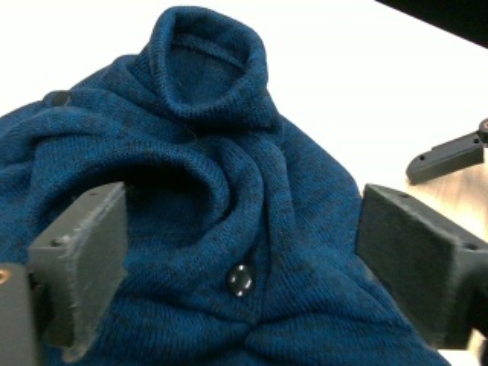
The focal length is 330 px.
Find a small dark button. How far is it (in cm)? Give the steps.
Position in the image: (240, 281)
Endpoints: (240, 264), (240, 296)
Apparent span = 296 − 264 = 32 px
True span ≈ 1.2 cm
Depth = focal length × true span ÷ apparent span = 330 × 1.2 ÷ 32 = 12.4 cm
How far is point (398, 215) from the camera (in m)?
0.08
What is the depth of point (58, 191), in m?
0.13
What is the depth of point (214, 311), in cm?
12.2
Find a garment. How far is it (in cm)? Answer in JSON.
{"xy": [195, 199], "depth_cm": 14.8}
